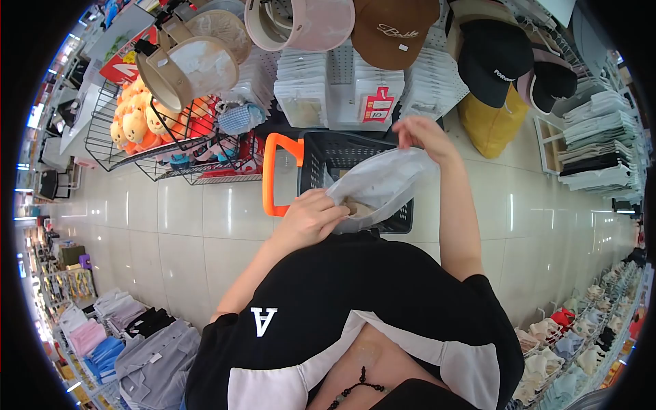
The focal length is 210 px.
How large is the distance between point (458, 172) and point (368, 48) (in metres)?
0.354

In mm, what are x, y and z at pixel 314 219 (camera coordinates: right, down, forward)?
(-33, 7, 298)

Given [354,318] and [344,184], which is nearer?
[354,318]

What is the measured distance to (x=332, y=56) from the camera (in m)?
0.659

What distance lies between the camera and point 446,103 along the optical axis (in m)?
0.548

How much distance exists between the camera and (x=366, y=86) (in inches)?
20.48

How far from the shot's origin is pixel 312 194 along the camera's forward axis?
33.4 centimetres

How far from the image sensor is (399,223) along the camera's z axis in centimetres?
92.5

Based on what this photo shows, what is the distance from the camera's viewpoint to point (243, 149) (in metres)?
0.967

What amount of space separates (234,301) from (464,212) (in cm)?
42.8

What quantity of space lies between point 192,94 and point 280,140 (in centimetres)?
28.2

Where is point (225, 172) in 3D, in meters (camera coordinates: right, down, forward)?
(-0.805, -0.302, 1.337)

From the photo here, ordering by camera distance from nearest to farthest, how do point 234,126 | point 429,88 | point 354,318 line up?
point 354,318 < point 429,88 < point 234,126

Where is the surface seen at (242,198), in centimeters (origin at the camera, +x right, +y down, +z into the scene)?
(-65.1, -10.8, 133.9)

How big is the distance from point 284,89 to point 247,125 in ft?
0.628

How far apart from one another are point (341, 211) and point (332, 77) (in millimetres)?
799

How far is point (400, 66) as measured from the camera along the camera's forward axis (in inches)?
15.54

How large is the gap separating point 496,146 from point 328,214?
1.415 meters

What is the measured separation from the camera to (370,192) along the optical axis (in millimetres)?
664

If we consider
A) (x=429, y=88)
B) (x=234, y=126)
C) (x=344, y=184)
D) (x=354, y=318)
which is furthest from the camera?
(x=234, y=126)

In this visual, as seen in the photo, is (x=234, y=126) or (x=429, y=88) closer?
(x=429, y=88)

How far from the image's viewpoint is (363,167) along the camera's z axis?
39.8 cm

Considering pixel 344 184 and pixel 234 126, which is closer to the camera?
pixel 344 184
